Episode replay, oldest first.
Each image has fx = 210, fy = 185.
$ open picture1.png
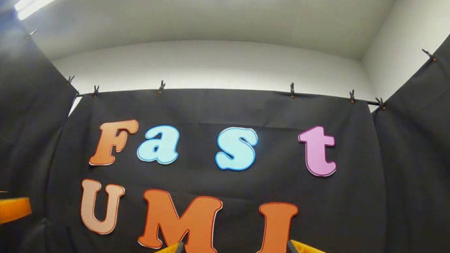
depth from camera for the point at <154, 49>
Maybe 2.104 m.

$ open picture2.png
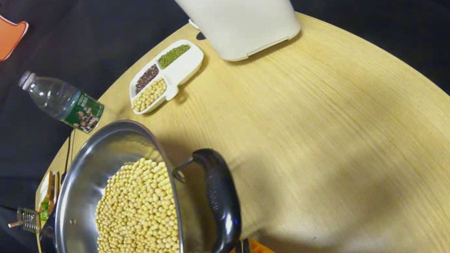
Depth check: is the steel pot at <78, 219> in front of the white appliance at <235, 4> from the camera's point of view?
no

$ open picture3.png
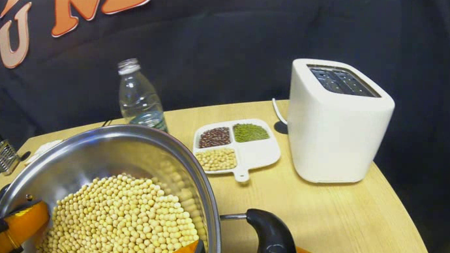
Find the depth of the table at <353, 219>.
Close to 0.214 m.

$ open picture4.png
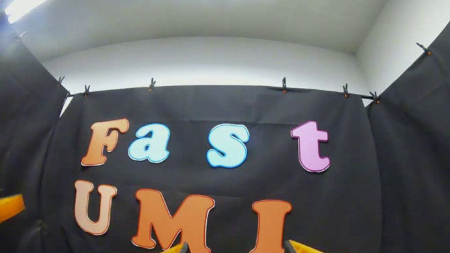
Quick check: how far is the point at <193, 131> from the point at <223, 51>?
Looks like 1.515 m.

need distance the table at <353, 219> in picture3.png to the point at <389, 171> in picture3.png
Estimated: 0.592 m.

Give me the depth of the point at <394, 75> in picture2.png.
About 0.149 m.

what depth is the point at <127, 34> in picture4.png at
It's about 2.089 m away.

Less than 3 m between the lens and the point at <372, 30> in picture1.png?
yes

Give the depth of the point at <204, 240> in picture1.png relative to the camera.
It's roughly 0.606 m from the lens.

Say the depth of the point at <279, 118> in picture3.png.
Roughly 0.480 m.

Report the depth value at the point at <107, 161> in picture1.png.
0.800 m or so.

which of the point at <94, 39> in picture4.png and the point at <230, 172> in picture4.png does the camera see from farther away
The point at <94, 39> in picture4.png, by depth.

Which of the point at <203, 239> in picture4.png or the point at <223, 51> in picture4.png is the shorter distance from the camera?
Closer: the point at <203, 239> in picture4.png

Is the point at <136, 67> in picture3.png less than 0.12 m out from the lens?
no

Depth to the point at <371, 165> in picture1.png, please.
Somewhere near 0.701 m.

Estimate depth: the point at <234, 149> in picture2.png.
That's 0.196 m.

